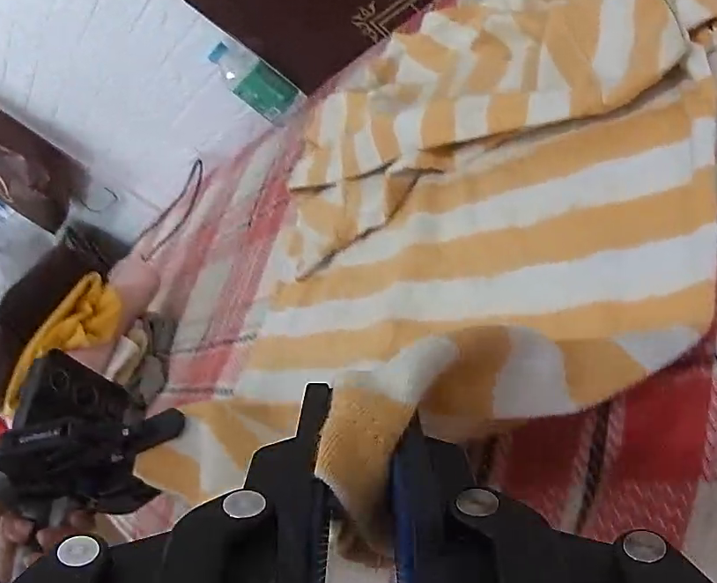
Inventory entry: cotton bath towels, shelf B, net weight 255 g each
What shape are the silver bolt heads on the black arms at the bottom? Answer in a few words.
Round, like flat discs
What's the camera's distance to the surface at <202, 184>, in m?
1.028 meters
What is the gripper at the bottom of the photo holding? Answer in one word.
Fabric
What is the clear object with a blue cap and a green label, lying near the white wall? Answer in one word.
Bottle
How far off is the surface at <648, 18> from the spot at <534, 62>, in m?
0.083 meters
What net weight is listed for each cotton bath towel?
Each cotton bath towel is listed at 255 g.
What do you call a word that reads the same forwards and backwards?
A word that reads the same in both directions is called a palindrome.
Which object, the spot at <534, 62> or the surface at <218, 539>, has more distance to the camera?
the spot at <534, 62>
i need the depth for the surface at <635, 324>
Answer in m.
0.191 meters
